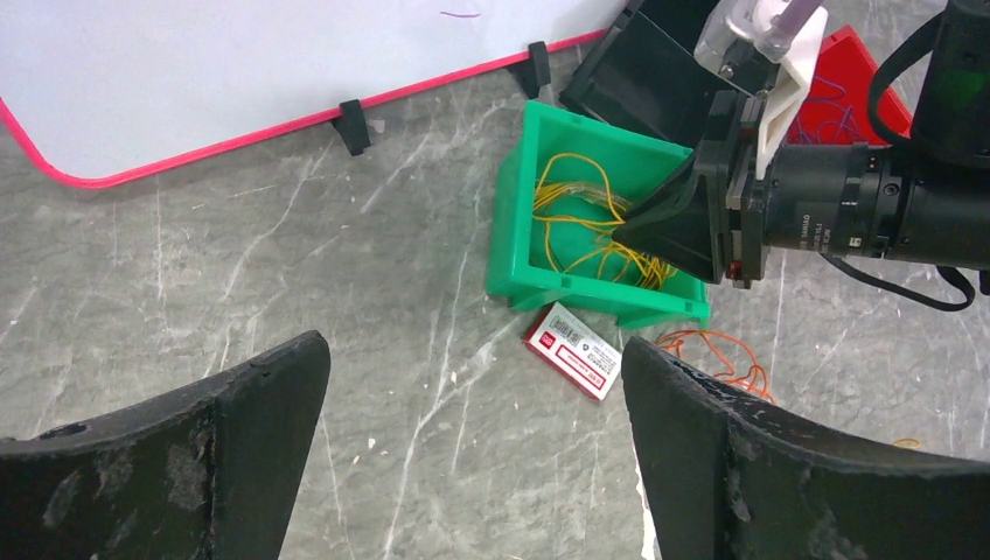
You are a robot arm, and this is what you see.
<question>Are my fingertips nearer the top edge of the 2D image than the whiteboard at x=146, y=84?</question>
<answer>no</answer>
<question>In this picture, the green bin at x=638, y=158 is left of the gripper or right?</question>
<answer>right</answer>
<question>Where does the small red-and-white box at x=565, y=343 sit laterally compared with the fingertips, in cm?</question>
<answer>5.6 cm to the right</answer>
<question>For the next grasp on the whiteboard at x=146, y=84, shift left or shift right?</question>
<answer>left</answer>
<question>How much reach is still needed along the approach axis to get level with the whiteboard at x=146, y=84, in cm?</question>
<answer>17.8 cm</answer>
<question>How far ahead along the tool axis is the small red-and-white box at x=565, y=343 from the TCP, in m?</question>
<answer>0.113 m</answer>
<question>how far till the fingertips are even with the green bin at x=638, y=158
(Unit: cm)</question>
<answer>21.6 cm</answer>
